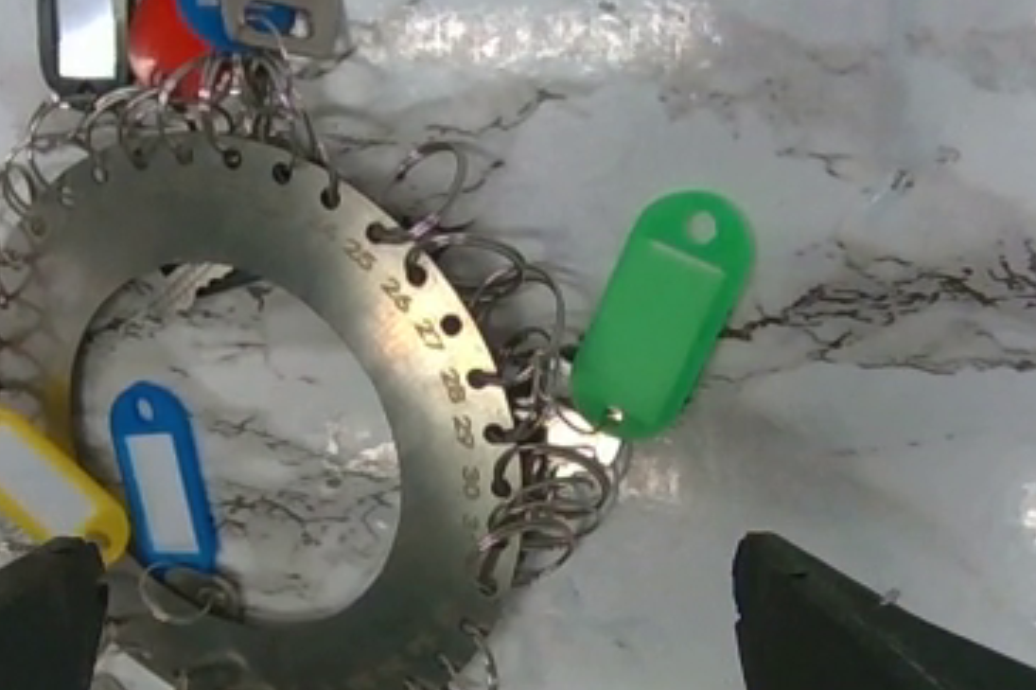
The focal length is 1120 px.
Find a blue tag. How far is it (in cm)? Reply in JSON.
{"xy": [154, 438], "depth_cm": 26.0}
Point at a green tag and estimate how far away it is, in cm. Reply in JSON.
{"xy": [685, 265], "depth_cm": 20.3}
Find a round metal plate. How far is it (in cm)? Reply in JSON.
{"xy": [242, 208], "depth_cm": 22.4}
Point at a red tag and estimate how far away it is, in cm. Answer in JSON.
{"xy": [160, 41], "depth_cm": 22.5}
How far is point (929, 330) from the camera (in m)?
0.19
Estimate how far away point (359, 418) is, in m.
0.24
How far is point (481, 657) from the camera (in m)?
0.24
